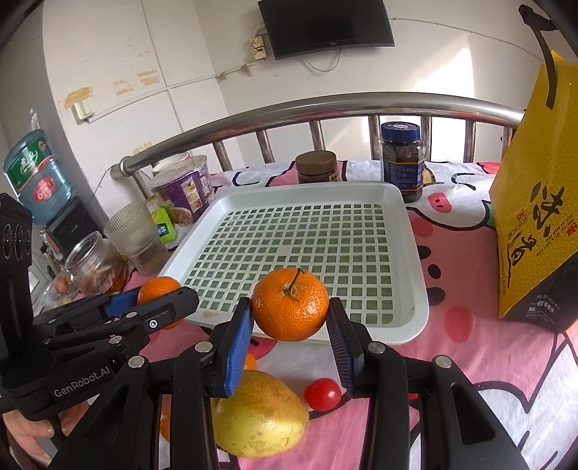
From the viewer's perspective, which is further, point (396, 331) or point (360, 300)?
point (360, 300)

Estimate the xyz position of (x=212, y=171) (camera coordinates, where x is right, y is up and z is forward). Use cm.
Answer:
(-46.6, 39.0, 132.7)

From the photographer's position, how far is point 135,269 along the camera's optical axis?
0.346 meters

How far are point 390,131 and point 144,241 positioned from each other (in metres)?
0.399

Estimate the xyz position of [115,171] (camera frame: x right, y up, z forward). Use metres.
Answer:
(-0.691, 0.262, 0.706)

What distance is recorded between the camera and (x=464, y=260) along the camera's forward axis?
0.224 m

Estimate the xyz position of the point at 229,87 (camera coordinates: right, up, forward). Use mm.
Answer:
(-424, 1072, 1381)

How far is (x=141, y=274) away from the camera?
334 mm

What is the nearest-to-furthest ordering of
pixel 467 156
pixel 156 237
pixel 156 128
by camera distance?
pixel 156 237 → pixel 467 156 → pixel 156 128

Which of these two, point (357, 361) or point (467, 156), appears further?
point (467, 156)

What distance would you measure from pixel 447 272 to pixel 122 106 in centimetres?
122.1

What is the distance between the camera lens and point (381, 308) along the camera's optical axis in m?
0.201

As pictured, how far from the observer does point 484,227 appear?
9.90 inches

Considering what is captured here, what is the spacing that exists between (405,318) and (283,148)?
5.332 ft

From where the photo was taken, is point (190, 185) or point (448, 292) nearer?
point (448, 292)

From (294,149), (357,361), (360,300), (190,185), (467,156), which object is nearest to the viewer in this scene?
(357,361)

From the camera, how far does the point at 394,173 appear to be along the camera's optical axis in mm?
313

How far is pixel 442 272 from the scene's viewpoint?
0.730ft

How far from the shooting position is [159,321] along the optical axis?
0.111 metres

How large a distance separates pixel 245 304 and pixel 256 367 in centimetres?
11.5

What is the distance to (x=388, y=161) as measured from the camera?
0.310 meters

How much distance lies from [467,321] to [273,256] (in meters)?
0.242

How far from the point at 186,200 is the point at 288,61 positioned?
52.85 inches
